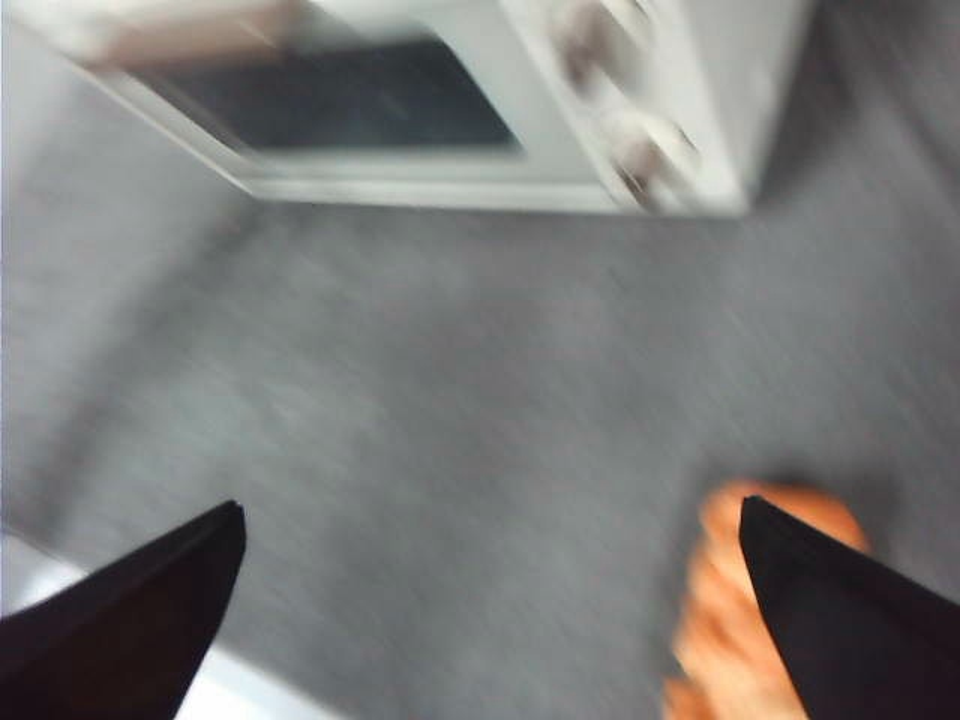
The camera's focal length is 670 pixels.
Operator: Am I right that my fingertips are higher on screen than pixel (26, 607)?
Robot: yes
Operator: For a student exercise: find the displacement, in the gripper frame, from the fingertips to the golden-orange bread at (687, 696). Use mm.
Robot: right: 75 / down: 146 / forward: 94
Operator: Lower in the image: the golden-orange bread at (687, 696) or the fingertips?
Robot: the golden-orange bread at (687, 696)
